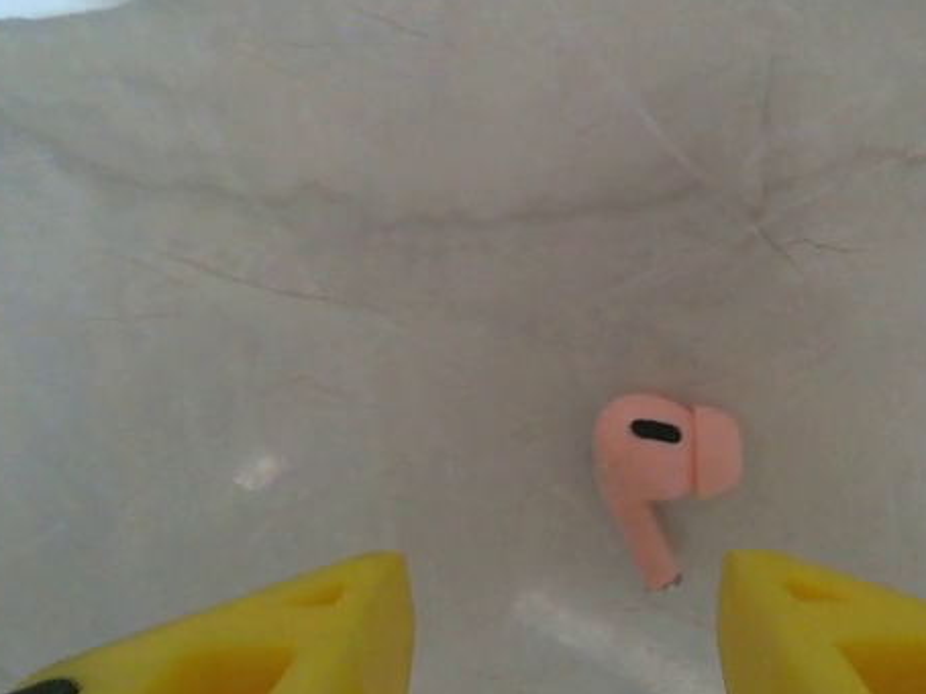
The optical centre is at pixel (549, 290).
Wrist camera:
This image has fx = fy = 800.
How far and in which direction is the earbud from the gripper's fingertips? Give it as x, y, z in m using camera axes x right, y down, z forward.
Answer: (0.015, -0.012, 0.022)
